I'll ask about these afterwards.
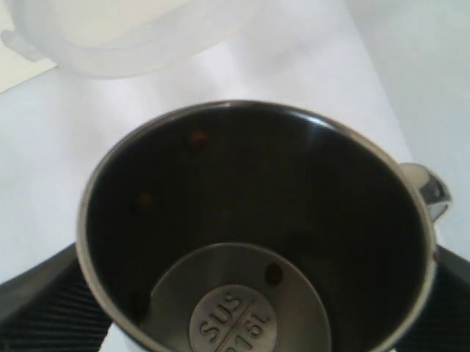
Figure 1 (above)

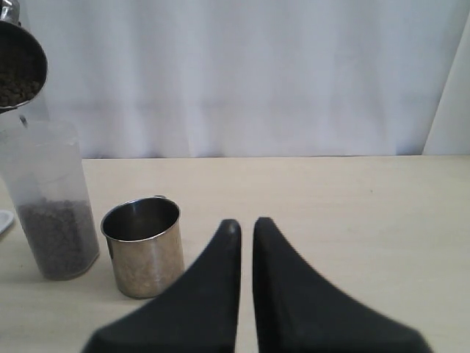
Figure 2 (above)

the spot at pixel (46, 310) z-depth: 395 millimeters
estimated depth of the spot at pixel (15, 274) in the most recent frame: 447 millimeters
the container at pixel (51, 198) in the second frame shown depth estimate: 384 millimeters
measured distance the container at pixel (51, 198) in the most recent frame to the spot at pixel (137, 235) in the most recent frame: 110 millimeters
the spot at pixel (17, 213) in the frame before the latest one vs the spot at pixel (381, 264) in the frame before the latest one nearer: the spot at pixel (381, 264) in the frame before the latest one
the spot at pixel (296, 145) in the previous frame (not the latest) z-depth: 125 millimeters
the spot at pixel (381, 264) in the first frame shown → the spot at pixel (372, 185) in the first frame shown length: 24 millimeters
